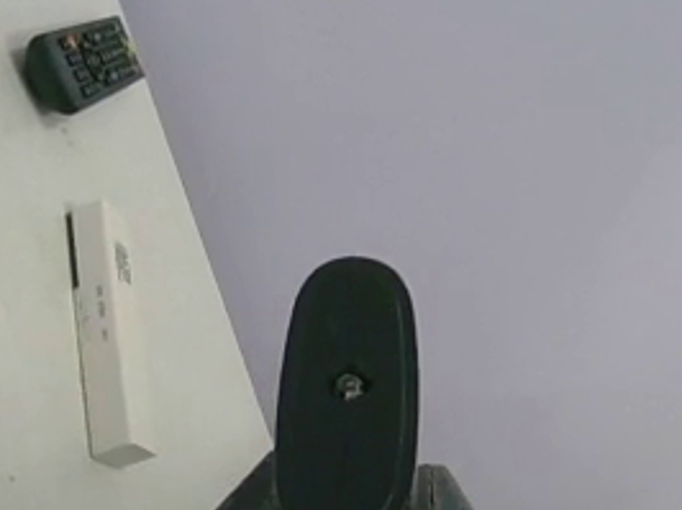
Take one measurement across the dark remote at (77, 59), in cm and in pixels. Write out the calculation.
Actual size ≈ 4.5 cm
Opposite edges: (64, 30), (97, 102)
Apparent size = sqrt((97 - 64)^2 + (102 - 30)^2) = 79 px
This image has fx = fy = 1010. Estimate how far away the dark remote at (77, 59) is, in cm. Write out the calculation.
Distance = focal length * actual size / apparent size = 1010 * 4.5 / 79 = 57.5 cm
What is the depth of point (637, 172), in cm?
78.8
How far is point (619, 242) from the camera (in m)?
0.798
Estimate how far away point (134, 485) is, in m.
0.560
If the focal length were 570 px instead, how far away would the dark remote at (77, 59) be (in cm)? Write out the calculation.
Distance = focal length * actual size / apparent size = 570 * 4.5 / 79 = 32.5 cm
